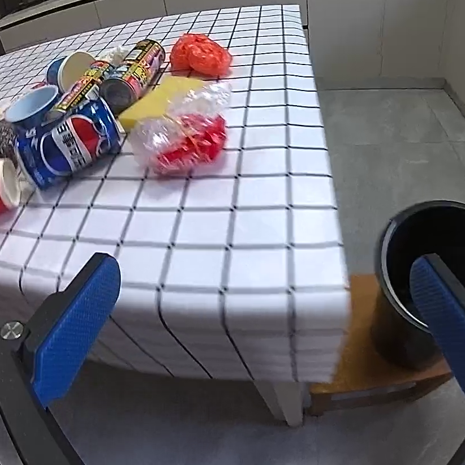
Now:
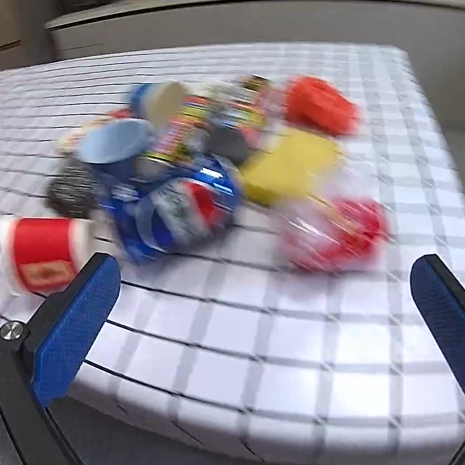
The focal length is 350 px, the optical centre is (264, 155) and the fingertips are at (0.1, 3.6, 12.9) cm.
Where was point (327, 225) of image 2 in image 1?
[171, 134]
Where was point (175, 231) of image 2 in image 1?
[66, 156]
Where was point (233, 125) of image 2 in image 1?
[118, 77]
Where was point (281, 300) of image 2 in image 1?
[146, 201]
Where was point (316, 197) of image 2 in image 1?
[168, 116]
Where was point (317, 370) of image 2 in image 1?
[164, 249]
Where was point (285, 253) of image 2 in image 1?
[149, 165]
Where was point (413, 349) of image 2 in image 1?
[246, 231]
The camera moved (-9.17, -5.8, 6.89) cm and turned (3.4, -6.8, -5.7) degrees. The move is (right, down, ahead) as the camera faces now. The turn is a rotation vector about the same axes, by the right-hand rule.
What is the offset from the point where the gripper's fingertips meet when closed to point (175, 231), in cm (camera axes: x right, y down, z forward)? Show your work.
In image 1: (66, 156)
Lens distortion: too large to triangulate
Estimated depth ≈ 26.1 cm
Right of the camera ≈ -6.9 cm
Down from the camera ≈ 5.9 cm
From the fingertips = (right, down, depth) - fingertips = (-6.9, 5.9, 26.1) - (0.1, 3.6, 12.9) = (-7.0, 2.3, 13.2) cm
Would closing now pinch that exact spot? no
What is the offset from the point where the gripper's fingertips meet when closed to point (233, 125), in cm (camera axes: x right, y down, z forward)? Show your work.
In image 1: (118, 77)
Lens distortion: too large to triangulate
Estimated depth ≈ 35.8 cm
Right of the camera = (x - centre x) × depth / focal length = (233 - 264) × 35.8 / 350 = -3.2 cm
Down from the camera = (y - centre y) × depth / focal length = (125 - 155) × 35.8 / 350 = -3.1 cm
From the fingertips = (right, down, depth) - fingertips = (-3.2, -3.1, 35.8) - (0.1, 3.6, 12.9) = (-3.3, -6.7, 22.9) cm
Would closing now pinch that exact spot? no
